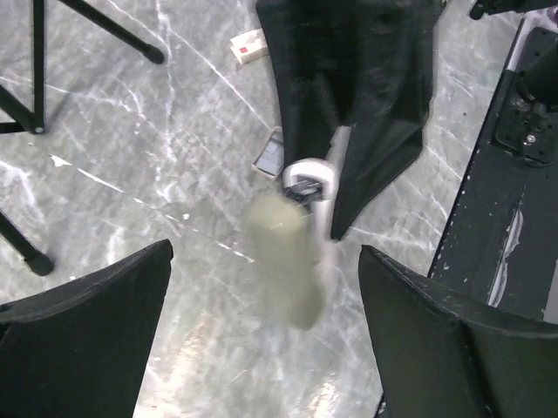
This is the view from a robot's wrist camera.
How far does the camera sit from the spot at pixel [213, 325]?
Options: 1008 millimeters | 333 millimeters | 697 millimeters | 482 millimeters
333 millimeters
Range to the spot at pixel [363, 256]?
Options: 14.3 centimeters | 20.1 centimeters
14.3 centimeters
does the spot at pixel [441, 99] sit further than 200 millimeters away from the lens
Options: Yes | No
Yes
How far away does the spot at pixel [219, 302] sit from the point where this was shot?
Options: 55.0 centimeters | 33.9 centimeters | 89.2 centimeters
33.9 centimeters
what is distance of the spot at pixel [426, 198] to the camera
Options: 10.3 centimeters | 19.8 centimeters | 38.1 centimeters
38.1 centimeters
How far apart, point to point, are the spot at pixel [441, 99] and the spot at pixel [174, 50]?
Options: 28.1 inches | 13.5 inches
13.5 inches
